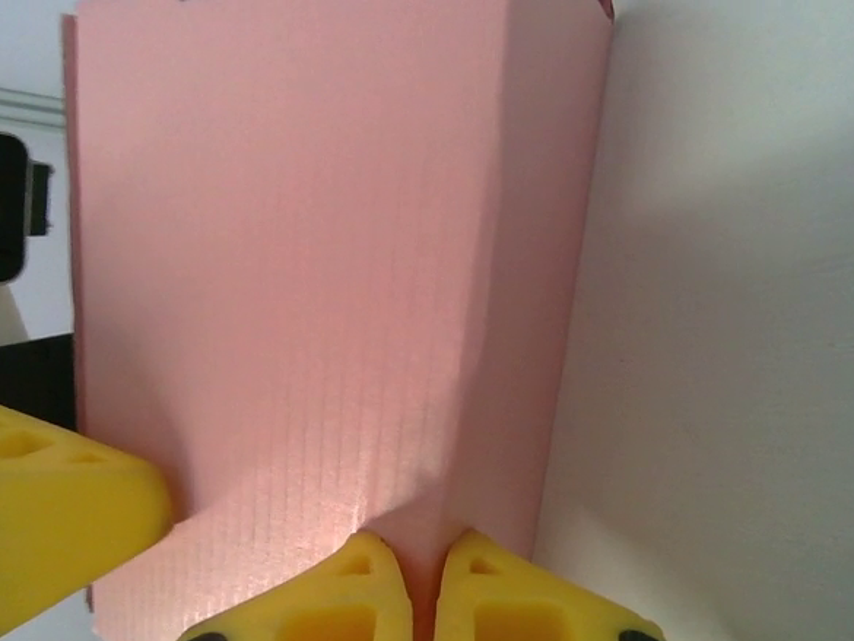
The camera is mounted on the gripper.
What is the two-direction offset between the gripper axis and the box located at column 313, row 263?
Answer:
Left: 18 mm, up: 44 mm.
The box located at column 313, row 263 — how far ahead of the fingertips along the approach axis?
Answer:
23 mm.
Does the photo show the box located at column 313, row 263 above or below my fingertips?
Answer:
Above.
